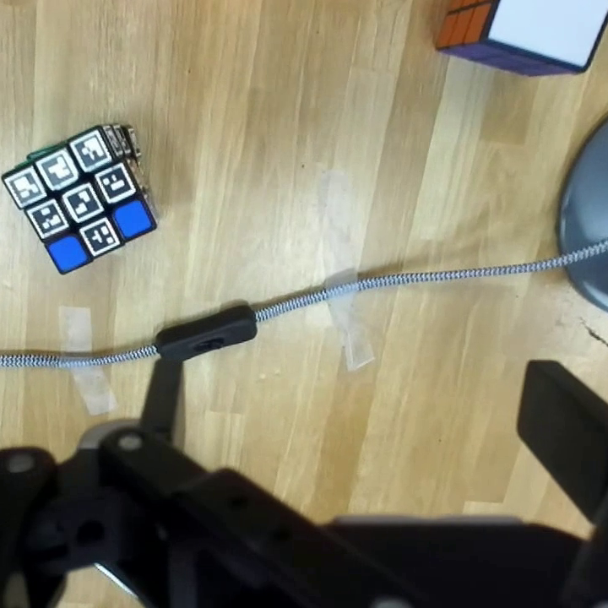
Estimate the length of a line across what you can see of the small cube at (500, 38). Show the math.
Actual span ≈ 7.5 cm
Opposite edges: (438, 38), (599, 38)
Span in pixels = 599 - 438 = 161 px
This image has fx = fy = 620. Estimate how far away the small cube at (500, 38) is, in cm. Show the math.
Distance = focal length · actual span / span in pixels = 620 · 7.5 / 161 = 28.9 cm
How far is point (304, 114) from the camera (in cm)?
33.8
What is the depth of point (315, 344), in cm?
38.2
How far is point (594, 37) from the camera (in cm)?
28.0
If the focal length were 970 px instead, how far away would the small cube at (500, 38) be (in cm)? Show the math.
Distance = focal length · actual span / span in pixels = 970 · 7.5 / 161 = 45.2 cm
